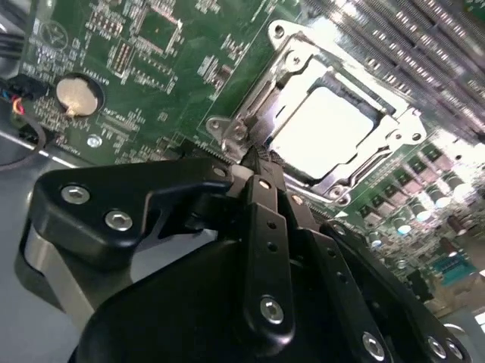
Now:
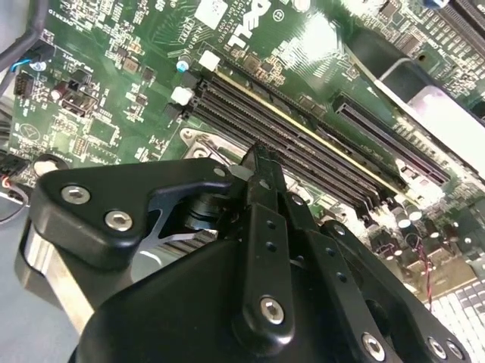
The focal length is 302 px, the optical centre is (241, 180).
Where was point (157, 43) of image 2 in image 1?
out of view
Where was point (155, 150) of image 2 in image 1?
[228, 61]
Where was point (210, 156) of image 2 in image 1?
[309, 61]
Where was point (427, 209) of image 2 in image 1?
out of view
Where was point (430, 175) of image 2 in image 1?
out of view
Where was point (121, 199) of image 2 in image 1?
on the gripper
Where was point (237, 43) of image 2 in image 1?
out of view
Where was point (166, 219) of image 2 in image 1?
on the gripper
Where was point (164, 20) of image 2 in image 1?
out of view
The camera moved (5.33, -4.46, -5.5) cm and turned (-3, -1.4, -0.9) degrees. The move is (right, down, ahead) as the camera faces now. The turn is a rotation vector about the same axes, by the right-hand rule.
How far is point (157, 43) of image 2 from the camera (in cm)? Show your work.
Same point in image 1: out of view, so can't triangulate
Depth by eye ≈ 15.1 cm
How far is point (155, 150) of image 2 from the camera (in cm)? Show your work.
Same point in image 1: (228, 61)
Lens distortion: small
Without the rotation = (228, 61) rotated by (3, 1.4, 0.9) degrees = (237, 42)
Parallax in y = 42 - 150 = -108 px
Pixels from centre = 42 - 180 = -138 px
Depth = (focal length * move down - pixels from centre * move ahead) / parallax = (302 * (-4.46) - (-138) * (-5.5)) / (-108) = (-1346.92 - 759) / (-108) = -2105.92 / (-108) = 19.5 cm
